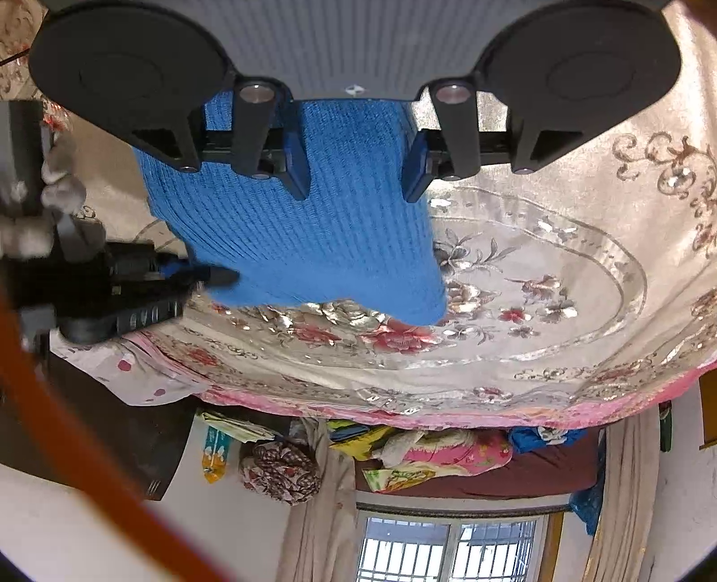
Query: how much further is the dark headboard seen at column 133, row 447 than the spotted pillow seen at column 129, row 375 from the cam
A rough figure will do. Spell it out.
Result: thirty-two centimetres
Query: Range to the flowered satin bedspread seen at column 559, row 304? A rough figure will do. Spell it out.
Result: thirty-one centimetres
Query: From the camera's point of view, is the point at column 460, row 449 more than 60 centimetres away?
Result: yes
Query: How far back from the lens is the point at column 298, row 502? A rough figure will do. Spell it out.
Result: one hundred sixty-one centimetres
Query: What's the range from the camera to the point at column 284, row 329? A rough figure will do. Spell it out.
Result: forty-nine centimetres
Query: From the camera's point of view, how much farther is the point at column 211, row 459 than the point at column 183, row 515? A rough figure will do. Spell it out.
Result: thirty-two centimetres
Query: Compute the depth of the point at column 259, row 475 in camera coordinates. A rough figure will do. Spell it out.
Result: one hundred sixty-two centimetres
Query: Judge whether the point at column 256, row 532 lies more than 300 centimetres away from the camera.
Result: no
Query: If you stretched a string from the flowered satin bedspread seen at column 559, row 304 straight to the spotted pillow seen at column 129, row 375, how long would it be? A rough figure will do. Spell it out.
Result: ninety-eight centimetres
